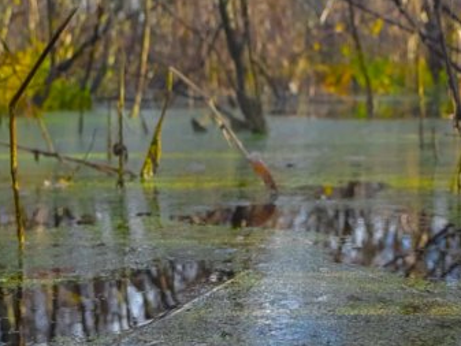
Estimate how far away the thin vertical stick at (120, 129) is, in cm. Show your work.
Opposite edges: (119, 57), (123, 186)
Real size ≈ 28.9 cm
Apparent size = √((123 - 119)² + (186 - 57)²) = 129 px
Focal length ≈ 1100 px
Distance from the camera = focal length × real size / apparent size = 1100 × 28.9 / 129 = 246.4 cm
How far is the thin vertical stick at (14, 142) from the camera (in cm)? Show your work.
Opposite edges: (75, 7), (20, 246)
Real size ≈ 35.9 cm
Apparent size = √((75 - 20)² + (246 - 7)²) = 245 px
Distance from the camera = focal length × real size / apparent size = 1100 × 35.9 / 245 = 161.2 cm
